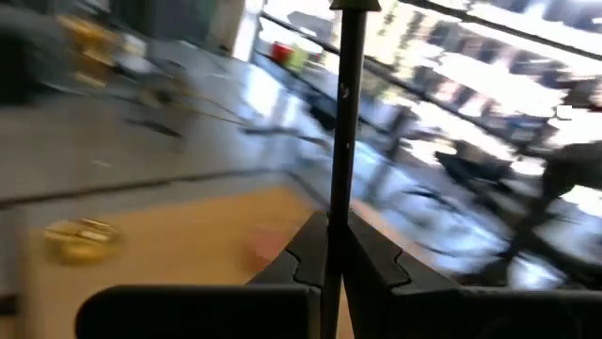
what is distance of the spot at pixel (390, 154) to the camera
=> Roughly 338.2 cm from the viewpoint.
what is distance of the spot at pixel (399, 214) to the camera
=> Roughly 271.1 cm from the viewpoint.
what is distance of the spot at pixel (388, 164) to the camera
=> Roughly 341.3 cm from the viewpoint.
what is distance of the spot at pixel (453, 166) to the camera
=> Roughly 303.3 cm from the viewpoint.
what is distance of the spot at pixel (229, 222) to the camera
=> Roughly 46.8 cm from the viewpoint.
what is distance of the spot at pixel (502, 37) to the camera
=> Roughly 285.5 cm from the viewpoint.
